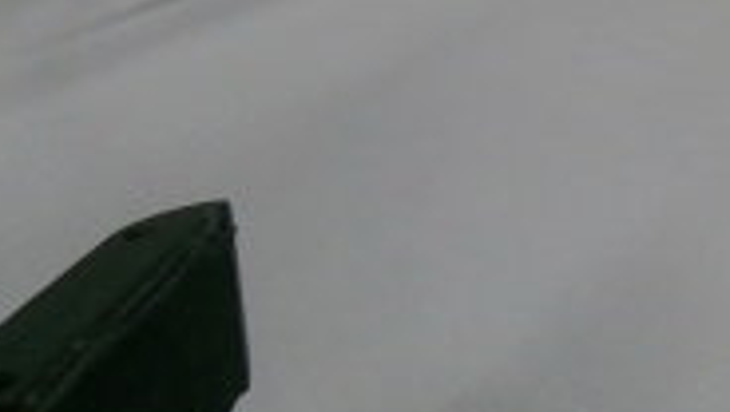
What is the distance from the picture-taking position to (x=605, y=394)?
0.501ft

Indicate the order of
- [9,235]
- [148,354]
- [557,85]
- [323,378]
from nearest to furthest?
[148,354] < [323,378] < [9,235] < [557,85]

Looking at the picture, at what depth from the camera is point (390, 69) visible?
0.672 ft

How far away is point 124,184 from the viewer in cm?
18.5

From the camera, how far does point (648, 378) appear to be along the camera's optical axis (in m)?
0.15

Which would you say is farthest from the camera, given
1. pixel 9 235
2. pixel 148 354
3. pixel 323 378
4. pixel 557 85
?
pixel 557 85

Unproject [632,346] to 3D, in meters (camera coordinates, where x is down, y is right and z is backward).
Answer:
(0.027, 0.051, -0.158)

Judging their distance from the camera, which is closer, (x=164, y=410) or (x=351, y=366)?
(x=164, y=410)

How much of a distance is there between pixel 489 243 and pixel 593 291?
0.90 inches

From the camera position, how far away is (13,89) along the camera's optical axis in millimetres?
202

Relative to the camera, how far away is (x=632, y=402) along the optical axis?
0.497 feet

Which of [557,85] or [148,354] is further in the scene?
[557,85]

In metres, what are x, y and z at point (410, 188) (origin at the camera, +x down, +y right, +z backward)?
(-0.004, 0.010, -0.183)

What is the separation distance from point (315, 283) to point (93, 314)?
9.7 centimetres

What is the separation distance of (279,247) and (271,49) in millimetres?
57

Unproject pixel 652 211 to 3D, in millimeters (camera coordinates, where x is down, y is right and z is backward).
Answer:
(1, 61, -177)

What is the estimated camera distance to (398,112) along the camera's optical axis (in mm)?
196

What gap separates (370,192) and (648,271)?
0.06 meters

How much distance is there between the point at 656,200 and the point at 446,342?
5.7 centimetres

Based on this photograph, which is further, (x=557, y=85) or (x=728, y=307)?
(x=557, y=85)

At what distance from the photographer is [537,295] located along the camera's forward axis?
16.6cm

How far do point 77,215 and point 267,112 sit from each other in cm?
4.4

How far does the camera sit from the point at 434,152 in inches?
7.43
